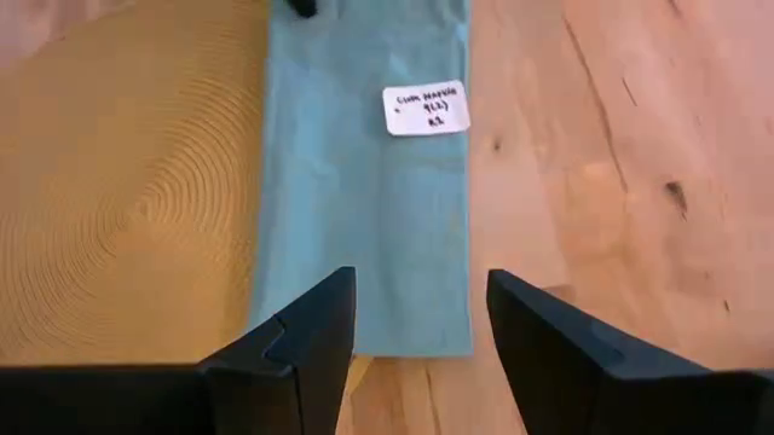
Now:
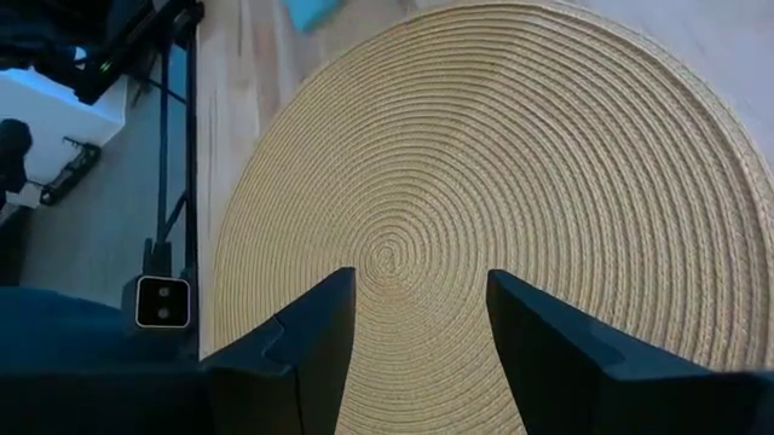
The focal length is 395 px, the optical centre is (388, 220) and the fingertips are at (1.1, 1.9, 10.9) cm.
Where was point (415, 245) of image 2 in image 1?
[167, 197]
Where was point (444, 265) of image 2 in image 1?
[192, 214]
